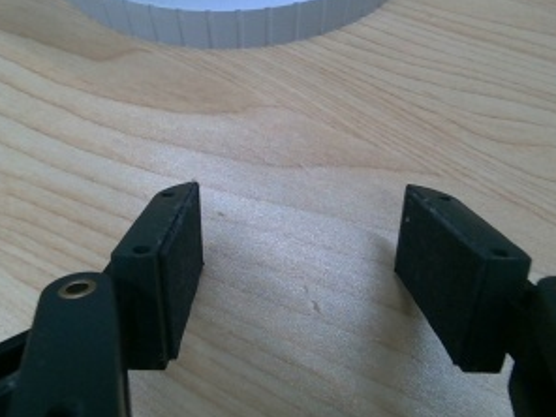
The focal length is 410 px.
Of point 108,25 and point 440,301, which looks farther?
point 108,25

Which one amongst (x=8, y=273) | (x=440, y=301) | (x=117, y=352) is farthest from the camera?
(x=8, y=273)

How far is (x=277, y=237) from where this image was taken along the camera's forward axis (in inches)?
4.41

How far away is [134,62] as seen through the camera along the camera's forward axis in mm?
143

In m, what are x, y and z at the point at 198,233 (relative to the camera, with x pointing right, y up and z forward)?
(-0.019, -0.006, 0.095)

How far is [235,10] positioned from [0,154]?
88 millimetres

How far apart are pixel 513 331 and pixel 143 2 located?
14.2 centimetres

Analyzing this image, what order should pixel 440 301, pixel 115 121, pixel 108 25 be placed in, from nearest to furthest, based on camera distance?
1. pixel 440 301
2. pixel 115 121
3. pixel 108 25

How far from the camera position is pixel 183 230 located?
0.258 ft

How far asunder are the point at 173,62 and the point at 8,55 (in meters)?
0.060

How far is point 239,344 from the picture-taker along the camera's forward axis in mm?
98

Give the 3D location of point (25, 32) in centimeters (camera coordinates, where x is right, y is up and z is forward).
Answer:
(-9.5, 6.6, 14.9)

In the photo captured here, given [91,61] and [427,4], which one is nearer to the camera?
[91,61]

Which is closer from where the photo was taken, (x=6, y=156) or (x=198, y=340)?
(x=198, y=340)

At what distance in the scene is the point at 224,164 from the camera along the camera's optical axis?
123mm

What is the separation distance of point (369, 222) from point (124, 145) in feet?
0.253

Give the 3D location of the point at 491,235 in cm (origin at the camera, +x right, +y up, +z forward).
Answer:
(3.8, -0.5, 7.4)

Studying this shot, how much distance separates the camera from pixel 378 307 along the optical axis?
0.104m

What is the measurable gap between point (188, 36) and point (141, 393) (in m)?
0.115

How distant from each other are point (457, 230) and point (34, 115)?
129 millimetres

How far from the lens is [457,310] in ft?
0.242

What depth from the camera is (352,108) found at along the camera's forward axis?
0.443 feet

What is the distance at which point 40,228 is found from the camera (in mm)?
111
